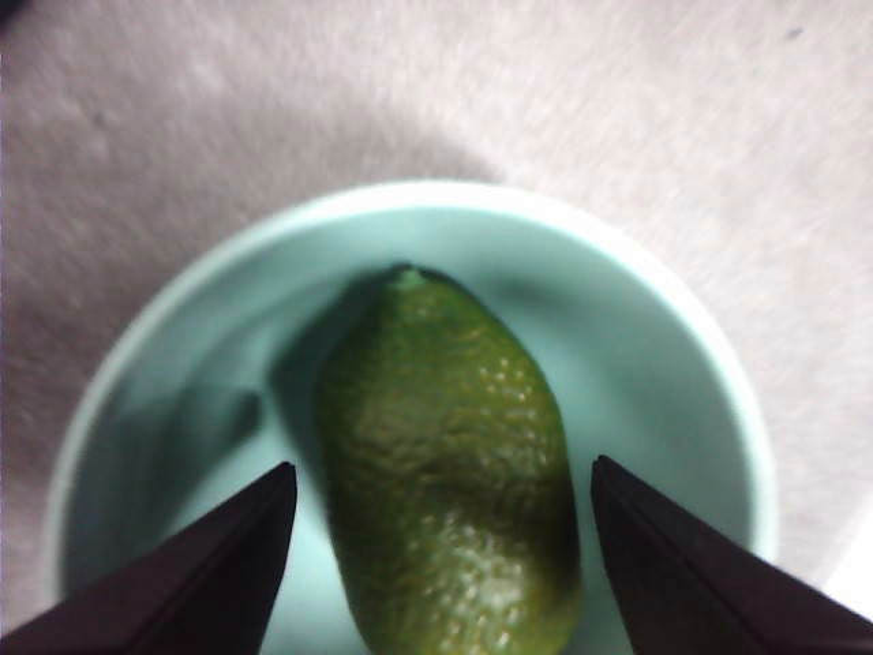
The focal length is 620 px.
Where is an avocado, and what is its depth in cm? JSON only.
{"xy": [452, 463], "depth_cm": 10.6}
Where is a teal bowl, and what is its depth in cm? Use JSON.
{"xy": [165, 309], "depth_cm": 9.9}
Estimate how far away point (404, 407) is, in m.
0.110
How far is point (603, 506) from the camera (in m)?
0.113
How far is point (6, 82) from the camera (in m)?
0.140
